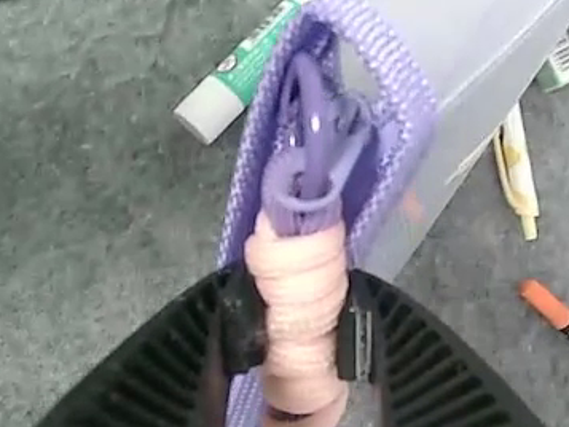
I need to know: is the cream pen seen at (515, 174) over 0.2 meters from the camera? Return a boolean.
True
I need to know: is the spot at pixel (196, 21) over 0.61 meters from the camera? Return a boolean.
False
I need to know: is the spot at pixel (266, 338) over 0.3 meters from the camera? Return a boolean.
False
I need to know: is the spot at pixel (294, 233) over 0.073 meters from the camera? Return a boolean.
True
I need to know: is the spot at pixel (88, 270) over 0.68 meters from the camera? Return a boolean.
False
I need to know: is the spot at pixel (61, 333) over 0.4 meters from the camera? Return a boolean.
False
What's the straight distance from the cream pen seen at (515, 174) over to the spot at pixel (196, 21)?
Around 0.159 meters
